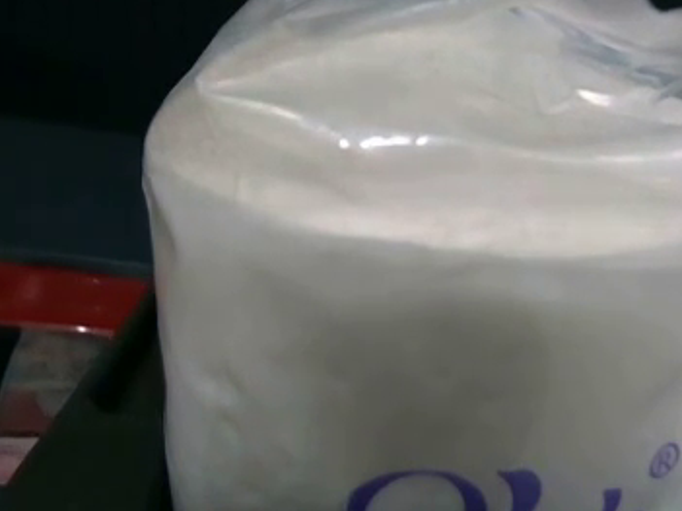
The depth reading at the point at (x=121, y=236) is 40.7 centimetres.
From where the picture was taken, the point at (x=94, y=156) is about 46.0 centimetres away.
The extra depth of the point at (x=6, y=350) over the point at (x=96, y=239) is 38.7 centimetres.
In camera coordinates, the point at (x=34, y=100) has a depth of 50.5 centimetres.
